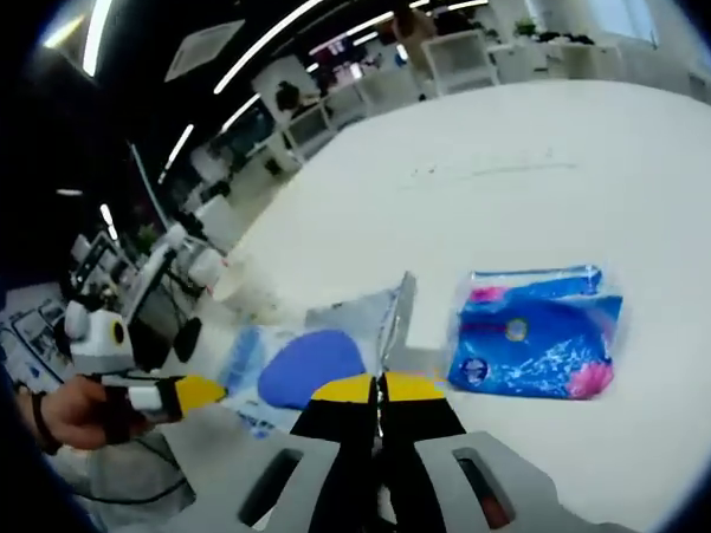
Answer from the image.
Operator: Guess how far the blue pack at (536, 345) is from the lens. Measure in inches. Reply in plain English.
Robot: The blue pack at (536, 345) appears at a camera distance of 5.5 inches.
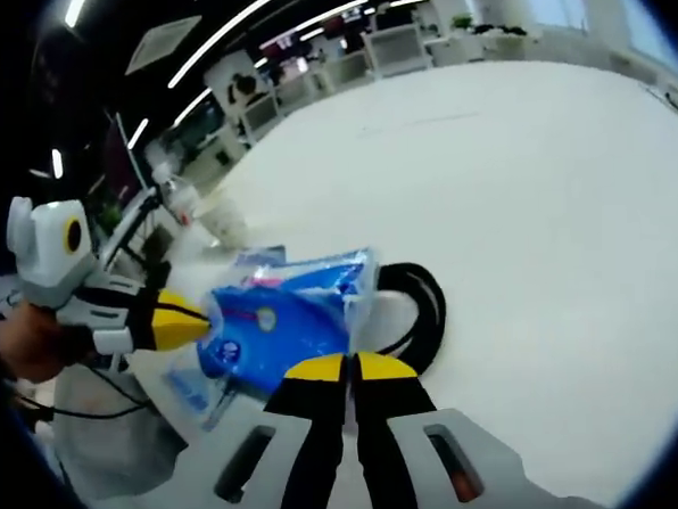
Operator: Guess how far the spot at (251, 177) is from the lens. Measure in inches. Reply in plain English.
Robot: The spot at (251, 177) appears at a camera distance of 22.4 inches.
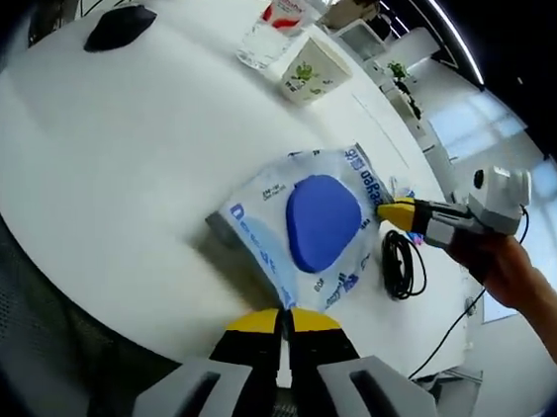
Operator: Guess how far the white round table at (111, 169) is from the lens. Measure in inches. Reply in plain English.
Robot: The white round table at (111, 169) appears at a camera distance of 3.9 inches.
